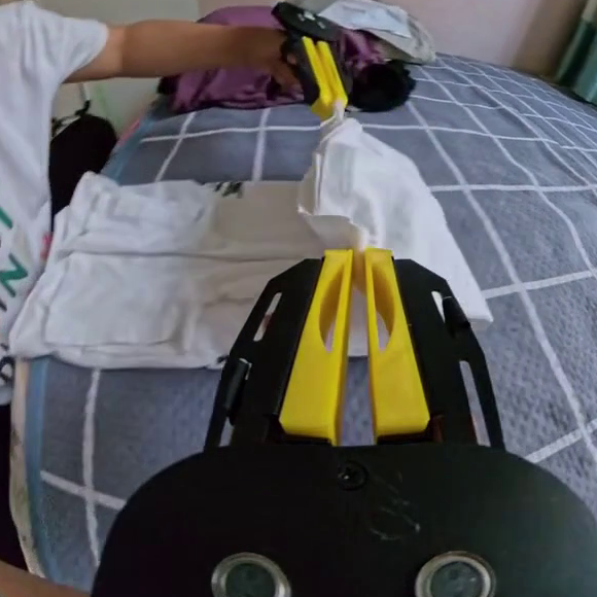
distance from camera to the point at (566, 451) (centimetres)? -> About 17.6 centimetres from the camera.
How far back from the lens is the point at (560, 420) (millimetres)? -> Estimated at 193 millimetres.
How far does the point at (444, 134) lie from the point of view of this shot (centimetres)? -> That's 43.8 centimetres.
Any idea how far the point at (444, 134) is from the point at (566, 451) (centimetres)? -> It comes to 54.0 centimetres.
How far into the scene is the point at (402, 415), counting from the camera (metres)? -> Approximately 0.062 metres.
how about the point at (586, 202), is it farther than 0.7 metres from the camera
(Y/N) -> N
